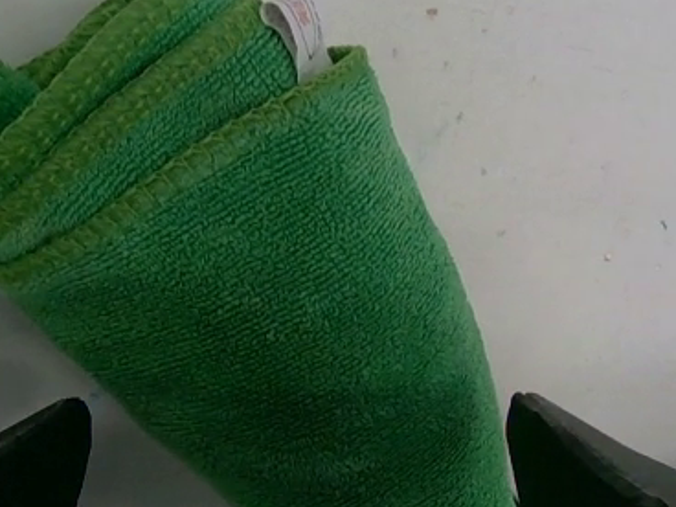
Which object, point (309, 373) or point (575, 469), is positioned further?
point (309, 373)

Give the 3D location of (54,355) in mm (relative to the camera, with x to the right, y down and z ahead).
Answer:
(-70, 25, 174)

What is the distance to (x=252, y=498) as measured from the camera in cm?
14.8

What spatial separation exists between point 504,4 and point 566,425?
135 mm

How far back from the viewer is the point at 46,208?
0.112 meters

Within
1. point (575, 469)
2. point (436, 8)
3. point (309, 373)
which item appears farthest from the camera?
point (436, 8)

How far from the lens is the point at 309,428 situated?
0.139 m

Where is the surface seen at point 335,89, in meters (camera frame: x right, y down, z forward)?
(0.000, -0.027, 0.118)

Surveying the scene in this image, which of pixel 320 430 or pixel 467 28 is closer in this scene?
pixel 320 430

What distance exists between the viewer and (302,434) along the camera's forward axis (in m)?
0.139

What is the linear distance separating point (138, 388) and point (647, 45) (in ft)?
0.672

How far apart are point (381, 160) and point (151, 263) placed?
44 millimetres

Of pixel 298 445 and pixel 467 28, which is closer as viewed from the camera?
pixel 298 445

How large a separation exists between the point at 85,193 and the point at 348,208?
43 mm

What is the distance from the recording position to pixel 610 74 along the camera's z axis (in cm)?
24.0

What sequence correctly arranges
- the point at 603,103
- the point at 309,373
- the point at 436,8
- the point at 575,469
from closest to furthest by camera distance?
the point at 575,469 < the point at 309,373 < the point at 436,8 < the point at 603,103

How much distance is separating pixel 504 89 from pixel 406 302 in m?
0.109

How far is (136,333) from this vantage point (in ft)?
0.407

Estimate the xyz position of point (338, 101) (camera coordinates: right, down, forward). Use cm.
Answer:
(0.0, -2.5, 11.8)

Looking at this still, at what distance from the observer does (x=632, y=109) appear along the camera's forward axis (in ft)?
0.822

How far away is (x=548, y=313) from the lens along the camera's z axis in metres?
0.261

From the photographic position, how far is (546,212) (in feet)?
0.801

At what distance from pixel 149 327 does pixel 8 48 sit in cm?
7.1
